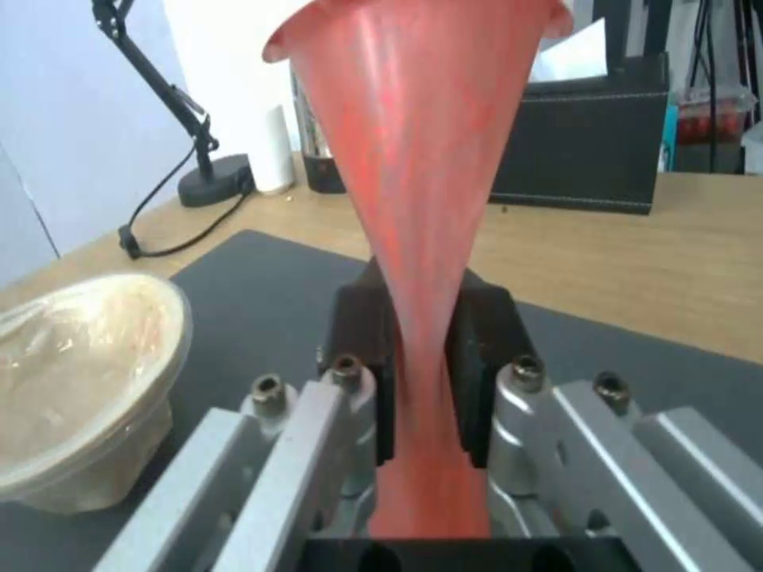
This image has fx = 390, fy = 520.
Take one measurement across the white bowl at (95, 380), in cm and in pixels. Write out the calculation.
Real span ≈ 15.6 cm
Edge pixels: (95, 279), (95, 509)
Apparent span = 509 - 279 = 230 px
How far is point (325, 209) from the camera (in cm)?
54.0
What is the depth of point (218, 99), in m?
0.94
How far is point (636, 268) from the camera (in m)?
0.32
